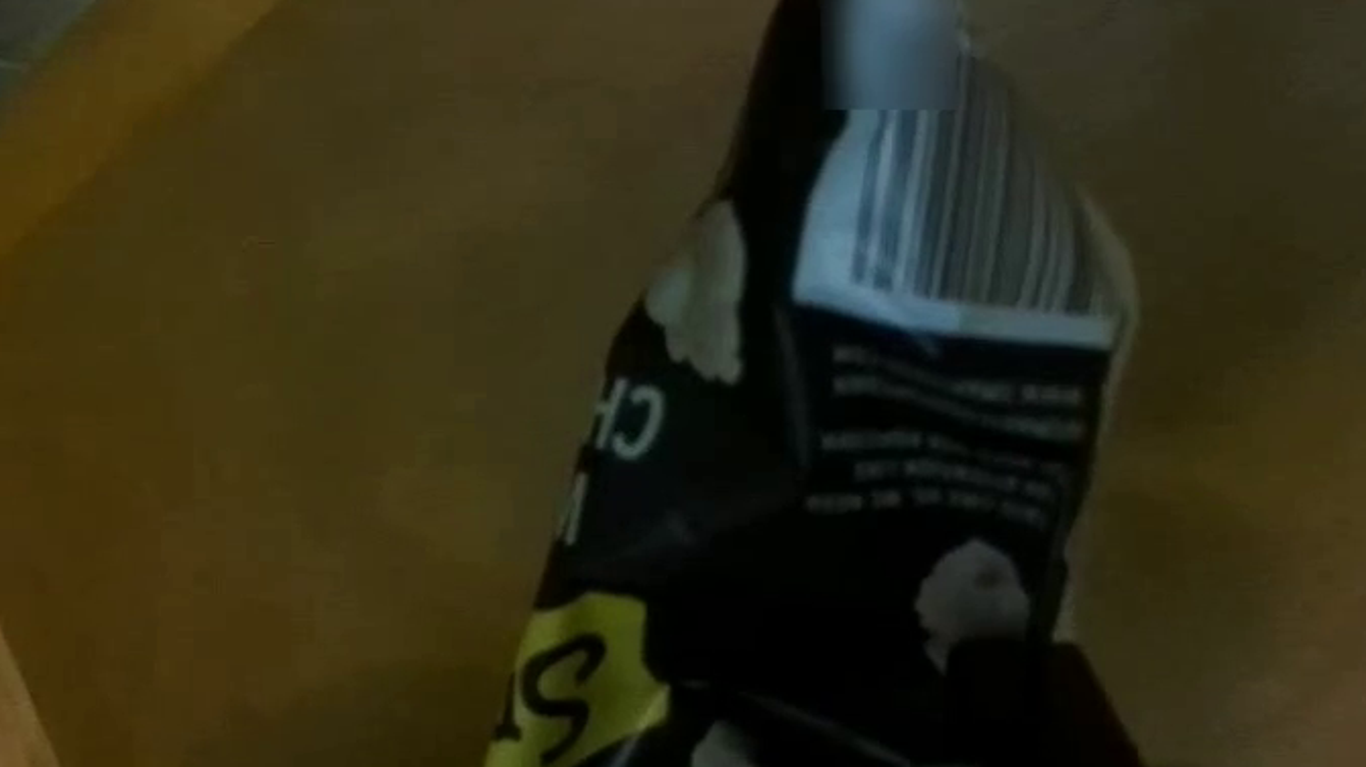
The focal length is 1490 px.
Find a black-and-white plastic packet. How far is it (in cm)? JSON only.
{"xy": [833, 460], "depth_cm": 14.3}
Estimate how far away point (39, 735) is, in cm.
53.3
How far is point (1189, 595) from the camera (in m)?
0.331
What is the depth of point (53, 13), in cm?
58.0
